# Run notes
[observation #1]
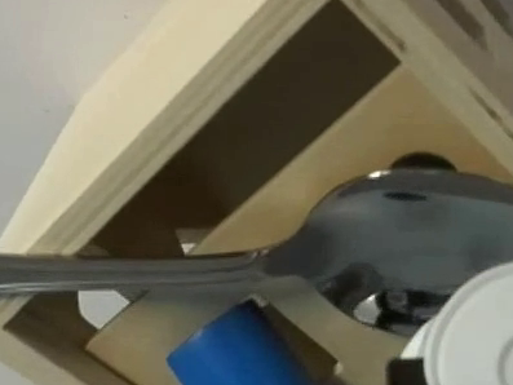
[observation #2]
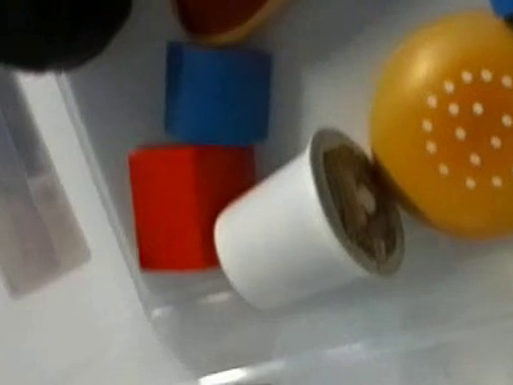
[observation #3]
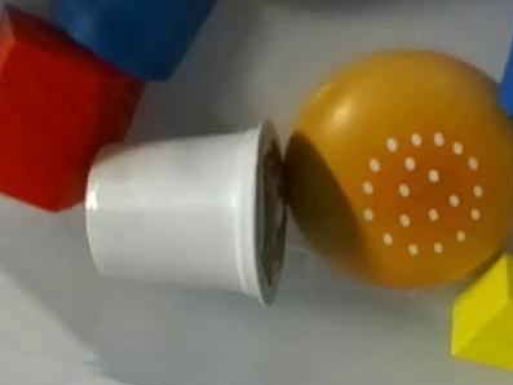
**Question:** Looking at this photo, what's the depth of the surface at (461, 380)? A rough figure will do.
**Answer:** I'd estimate 31 cm.

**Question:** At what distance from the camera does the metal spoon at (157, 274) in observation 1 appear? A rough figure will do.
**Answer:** The depth is 23 cm.

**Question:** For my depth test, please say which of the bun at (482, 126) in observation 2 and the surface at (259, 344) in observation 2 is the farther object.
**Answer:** My answer is the surface at (259, 344) in observation 2.

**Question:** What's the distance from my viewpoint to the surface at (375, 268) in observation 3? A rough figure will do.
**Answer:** 27 cm from the camera.

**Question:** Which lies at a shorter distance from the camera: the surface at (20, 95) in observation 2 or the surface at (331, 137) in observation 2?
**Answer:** It's the surface at (331, 137) in observation 2.

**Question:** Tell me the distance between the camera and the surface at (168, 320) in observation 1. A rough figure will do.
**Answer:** I'd say 26 cm.

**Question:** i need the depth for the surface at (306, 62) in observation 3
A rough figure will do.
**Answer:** The depth is 27 cm.

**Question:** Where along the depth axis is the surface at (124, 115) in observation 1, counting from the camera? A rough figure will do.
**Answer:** I'd say 26 cm.

